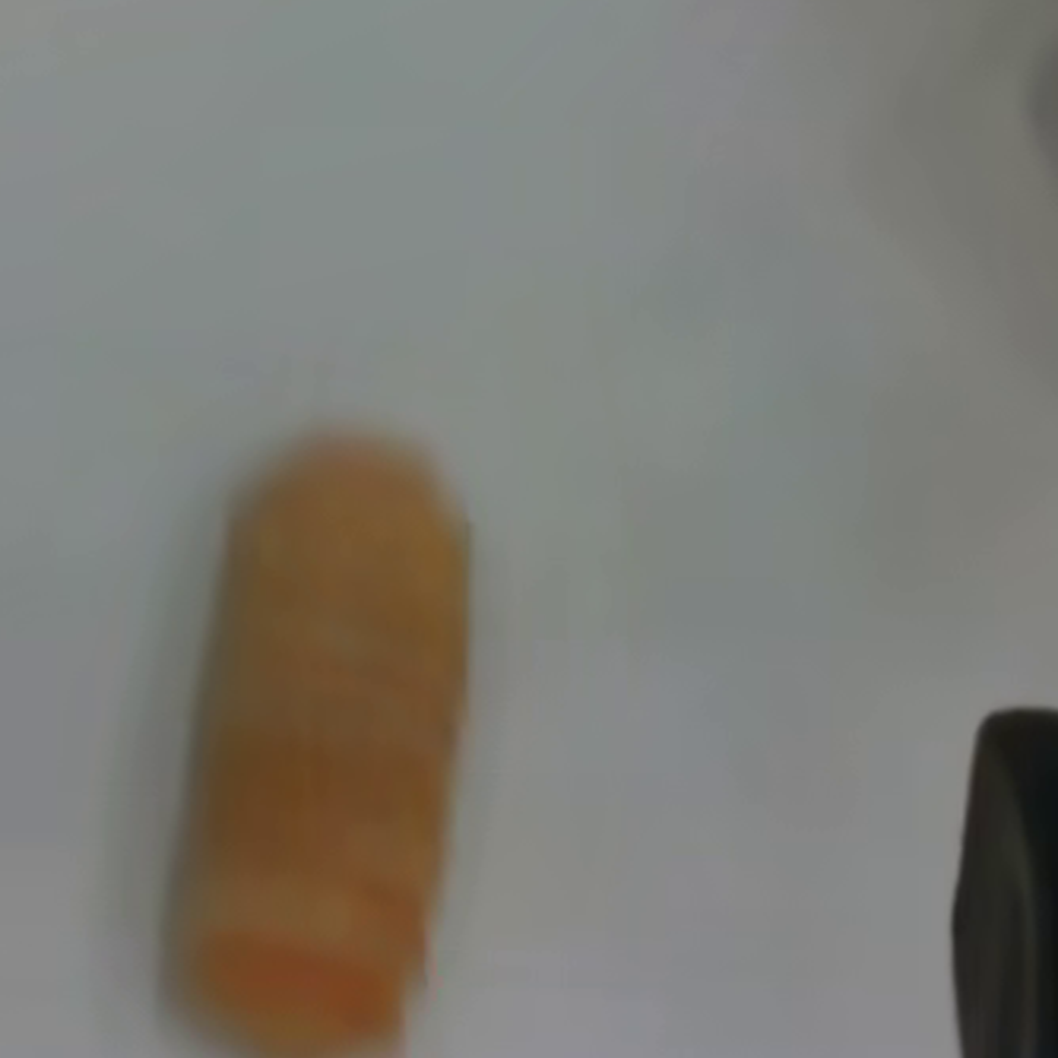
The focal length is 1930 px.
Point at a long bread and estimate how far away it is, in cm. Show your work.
Pixel: (321, 736)
Edges: (193, 734), (450, 770)
Size in the image = √((450 - 193)² + (770 - 734)²) = 260 px
Actual size ≈ 6.0 cm
Distance from the camera = focal length × actual size / size in the image = 1930 × 6.0 / 260 = 44.5 cm
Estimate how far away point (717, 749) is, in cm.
48.6
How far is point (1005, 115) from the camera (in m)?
0.612
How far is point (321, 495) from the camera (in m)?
0.474
